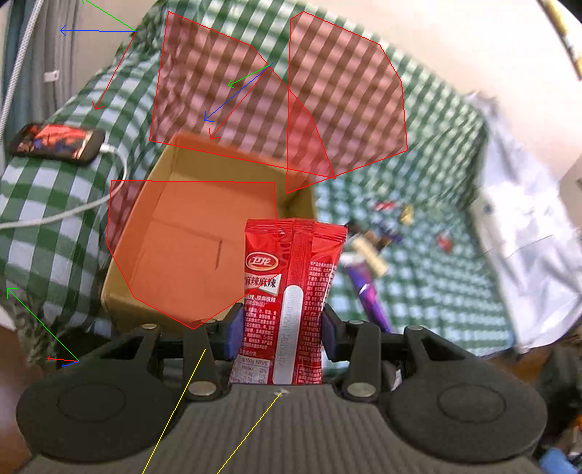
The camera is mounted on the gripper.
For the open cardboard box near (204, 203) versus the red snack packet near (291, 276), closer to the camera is the red snack packet.
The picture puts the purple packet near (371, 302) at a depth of 237 mm.
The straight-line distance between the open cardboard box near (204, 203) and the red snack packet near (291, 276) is 398 mm.
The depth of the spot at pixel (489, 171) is 836 mm.
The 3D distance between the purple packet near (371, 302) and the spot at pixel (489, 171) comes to 1027 mm.
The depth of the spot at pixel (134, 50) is 529 mm.
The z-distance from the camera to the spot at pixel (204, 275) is 417 mm.
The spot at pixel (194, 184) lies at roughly 513 mm from the camera.
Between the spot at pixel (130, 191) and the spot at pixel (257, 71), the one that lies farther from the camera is the spot at pixel (257, 71).
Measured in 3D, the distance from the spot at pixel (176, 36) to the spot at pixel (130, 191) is 438 mm.
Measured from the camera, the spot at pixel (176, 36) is 506 mm away.
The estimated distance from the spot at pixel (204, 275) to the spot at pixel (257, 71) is 544 mm.
